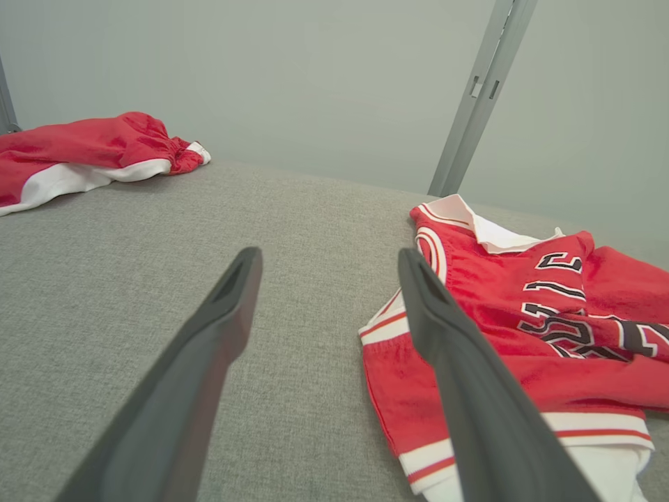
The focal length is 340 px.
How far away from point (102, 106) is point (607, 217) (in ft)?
3.684

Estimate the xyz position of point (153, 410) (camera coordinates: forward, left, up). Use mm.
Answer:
(60, 33, -29)

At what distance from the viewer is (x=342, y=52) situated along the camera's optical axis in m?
0.598

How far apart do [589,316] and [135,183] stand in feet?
1.392

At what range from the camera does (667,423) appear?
0.220 metres

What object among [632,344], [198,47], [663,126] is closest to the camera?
[632,344]

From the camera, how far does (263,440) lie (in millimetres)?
173

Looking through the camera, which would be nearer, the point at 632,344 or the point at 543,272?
the point at 632,344

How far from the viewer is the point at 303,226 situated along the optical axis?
33.0 centimetres

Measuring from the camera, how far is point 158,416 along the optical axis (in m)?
0.060

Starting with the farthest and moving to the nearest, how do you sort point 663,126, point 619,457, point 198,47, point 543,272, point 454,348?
point 663,126 → point 198,47 → point 543,272 → point 619,457 → point 454,348

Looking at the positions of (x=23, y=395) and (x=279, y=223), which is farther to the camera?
(x=279, y=223)

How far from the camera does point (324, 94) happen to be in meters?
0.636

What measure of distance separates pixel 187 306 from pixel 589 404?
0.259 metres

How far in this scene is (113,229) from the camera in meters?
0.275

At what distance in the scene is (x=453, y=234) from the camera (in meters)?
0.341

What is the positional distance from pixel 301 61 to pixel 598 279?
56.2 cm

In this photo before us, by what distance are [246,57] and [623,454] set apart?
69.8 centimetres

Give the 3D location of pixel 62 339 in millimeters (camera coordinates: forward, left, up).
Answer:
(190, 160, -52)

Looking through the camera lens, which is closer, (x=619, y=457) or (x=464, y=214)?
(x=619, y=457)

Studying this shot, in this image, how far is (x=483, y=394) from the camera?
0.068 metres

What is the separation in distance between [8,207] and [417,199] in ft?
1.423

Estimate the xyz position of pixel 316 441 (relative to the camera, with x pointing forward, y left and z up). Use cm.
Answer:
(17.8, 1.0, -9.9)
